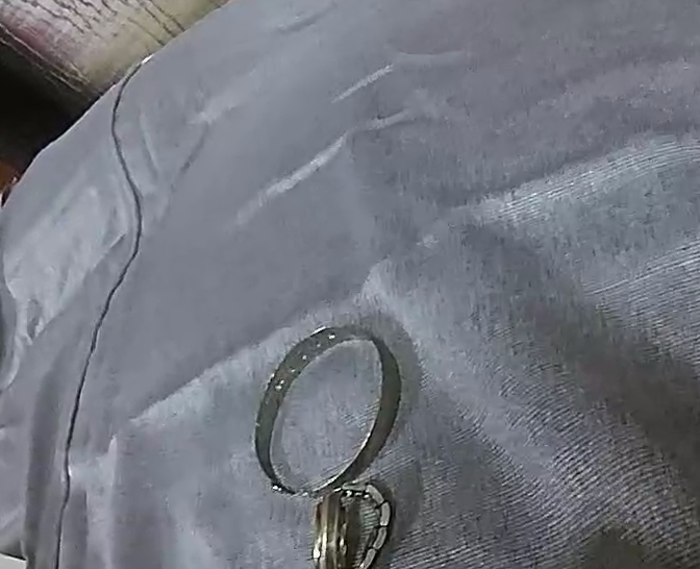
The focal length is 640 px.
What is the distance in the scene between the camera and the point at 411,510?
170 millimetres

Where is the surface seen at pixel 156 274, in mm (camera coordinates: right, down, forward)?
(-130, -11, 423)

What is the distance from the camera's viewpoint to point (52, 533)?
33.6 centimetres

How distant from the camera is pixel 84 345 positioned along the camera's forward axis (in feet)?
1.491

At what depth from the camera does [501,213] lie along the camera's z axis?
0.211m

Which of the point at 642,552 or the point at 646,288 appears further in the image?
the point at 646,288

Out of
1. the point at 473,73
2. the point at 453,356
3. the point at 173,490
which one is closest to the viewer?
the point at 453,356

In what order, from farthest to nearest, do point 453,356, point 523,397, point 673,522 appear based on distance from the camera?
1. point 453,356
2. point 523,397
3. point 673,522

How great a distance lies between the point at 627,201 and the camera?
0.183m

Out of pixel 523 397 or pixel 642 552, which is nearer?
pixel 642 552

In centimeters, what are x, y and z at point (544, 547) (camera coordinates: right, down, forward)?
(4.6, 6.0, 13.7)

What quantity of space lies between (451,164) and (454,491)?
138mm

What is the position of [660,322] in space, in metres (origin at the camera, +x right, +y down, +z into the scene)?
(0.080, 0.006, 0.154)

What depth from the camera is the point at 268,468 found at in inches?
8.69

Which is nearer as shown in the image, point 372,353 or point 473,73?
point 372,353

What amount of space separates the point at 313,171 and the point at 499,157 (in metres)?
0.126

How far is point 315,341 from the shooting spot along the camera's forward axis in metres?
0.243

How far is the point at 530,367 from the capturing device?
169mm

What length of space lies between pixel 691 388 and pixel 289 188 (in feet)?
0.813

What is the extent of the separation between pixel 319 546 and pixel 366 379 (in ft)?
0.193

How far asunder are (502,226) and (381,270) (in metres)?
0.050

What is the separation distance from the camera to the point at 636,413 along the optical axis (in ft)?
0.464

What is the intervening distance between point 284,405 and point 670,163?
0.160 metres
